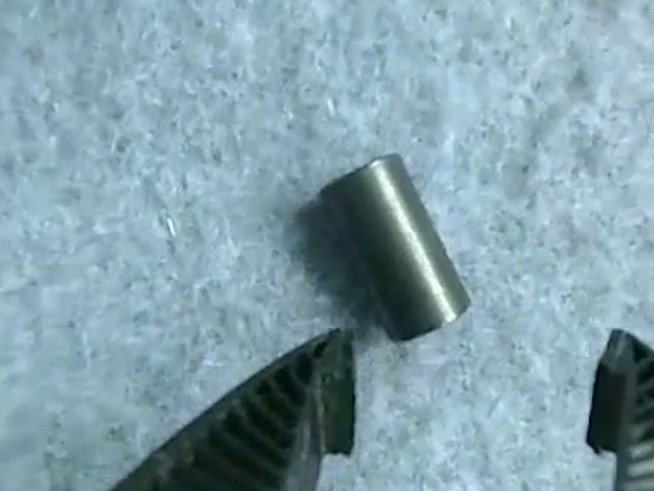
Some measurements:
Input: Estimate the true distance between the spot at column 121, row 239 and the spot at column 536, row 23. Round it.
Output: About 4 inches
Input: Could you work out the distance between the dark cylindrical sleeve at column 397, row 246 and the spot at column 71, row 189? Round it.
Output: About 3 inches
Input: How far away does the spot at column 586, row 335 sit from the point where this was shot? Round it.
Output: About 6 inches
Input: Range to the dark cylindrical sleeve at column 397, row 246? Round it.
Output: About 6 inches
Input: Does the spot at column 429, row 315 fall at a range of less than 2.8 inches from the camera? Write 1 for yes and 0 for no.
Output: 0
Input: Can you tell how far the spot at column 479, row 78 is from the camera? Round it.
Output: About 6 inches
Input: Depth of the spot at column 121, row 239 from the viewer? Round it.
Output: About 6 inches
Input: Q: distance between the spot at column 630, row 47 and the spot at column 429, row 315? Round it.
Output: About 3 inches
